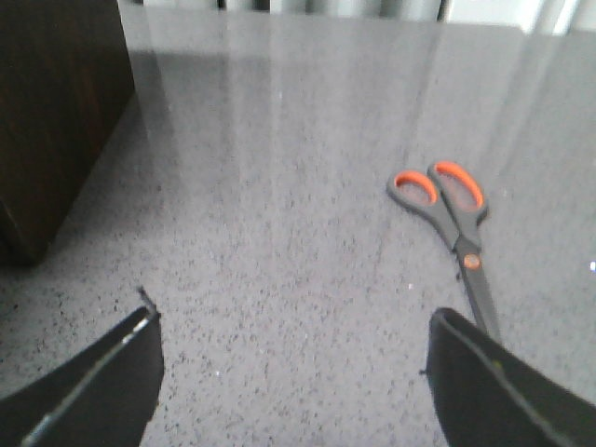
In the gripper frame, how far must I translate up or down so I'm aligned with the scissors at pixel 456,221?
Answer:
Move 6.1 cm down.
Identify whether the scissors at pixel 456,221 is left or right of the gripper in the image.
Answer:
That's right.
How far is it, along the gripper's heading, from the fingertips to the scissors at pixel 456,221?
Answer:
Around 23.5 cm forward.
